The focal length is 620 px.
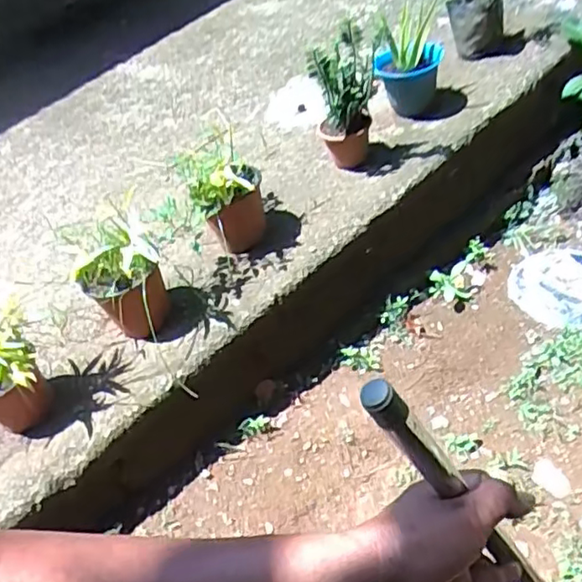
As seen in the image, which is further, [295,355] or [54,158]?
[54,158]

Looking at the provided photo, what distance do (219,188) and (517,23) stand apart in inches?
55.42

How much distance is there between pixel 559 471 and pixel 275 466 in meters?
0.613

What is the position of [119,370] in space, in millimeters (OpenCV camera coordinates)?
(-387, 179, 1405)

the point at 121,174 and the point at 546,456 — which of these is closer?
the point at 546,456

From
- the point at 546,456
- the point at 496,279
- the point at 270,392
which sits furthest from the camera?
the point at 496,279

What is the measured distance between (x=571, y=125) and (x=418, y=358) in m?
0.990

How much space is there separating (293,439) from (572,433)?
621 mm

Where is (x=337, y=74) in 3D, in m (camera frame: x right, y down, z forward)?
(0.115, -0.534, 1.535)

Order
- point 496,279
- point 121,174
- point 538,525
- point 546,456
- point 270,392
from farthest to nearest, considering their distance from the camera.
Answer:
point 121,174
point 496,279
point 270,392
point 546,456
point 538,525

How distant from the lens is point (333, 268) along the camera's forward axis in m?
1.546

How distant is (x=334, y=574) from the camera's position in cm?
32.3

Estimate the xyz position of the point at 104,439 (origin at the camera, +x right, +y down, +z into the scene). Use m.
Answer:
(-0.385, 0.305, 1.285)

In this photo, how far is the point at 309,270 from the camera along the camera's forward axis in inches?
59.27

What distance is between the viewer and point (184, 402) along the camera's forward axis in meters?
1.360

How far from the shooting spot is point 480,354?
158.8 centimetres

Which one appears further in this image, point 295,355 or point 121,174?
point 121,174

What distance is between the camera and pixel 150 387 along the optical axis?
1346 millimetres

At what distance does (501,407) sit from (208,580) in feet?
4.174

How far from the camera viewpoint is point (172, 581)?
306mm

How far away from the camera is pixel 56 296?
1.539m

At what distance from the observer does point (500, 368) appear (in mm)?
1545

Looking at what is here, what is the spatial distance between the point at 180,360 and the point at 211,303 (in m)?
0.182
